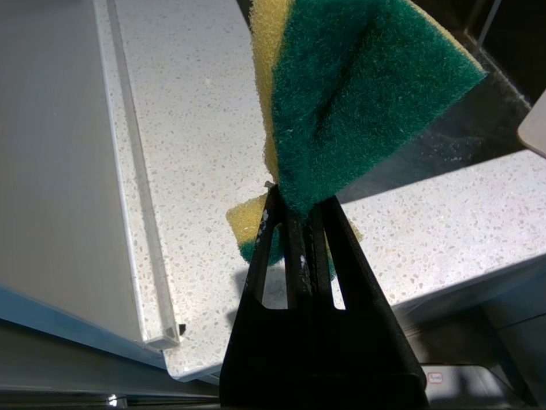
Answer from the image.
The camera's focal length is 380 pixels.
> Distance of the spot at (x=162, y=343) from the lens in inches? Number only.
11.1
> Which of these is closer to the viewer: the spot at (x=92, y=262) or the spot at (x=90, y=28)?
spot at (x=92, y=262)
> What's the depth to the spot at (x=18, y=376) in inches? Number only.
6.8
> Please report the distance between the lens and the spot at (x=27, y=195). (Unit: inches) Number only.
7.4
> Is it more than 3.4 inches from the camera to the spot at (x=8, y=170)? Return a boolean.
True
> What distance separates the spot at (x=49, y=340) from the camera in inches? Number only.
7.9
